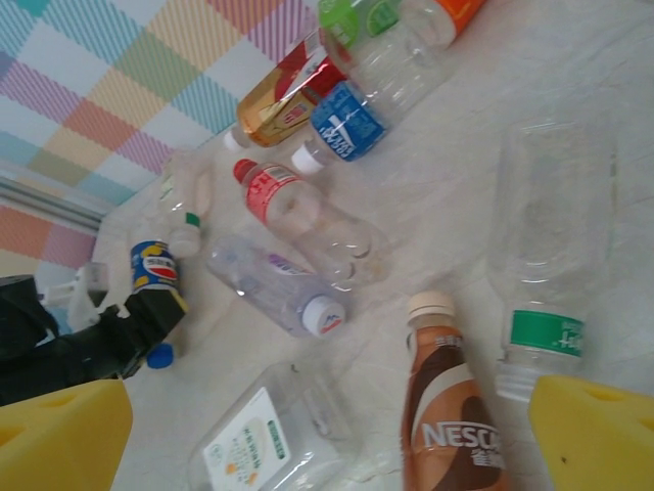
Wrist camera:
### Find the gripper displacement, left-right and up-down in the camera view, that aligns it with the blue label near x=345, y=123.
0.018 m to the right; 0.014 m up

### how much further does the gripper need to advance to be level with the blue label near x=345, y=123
~0.301 m

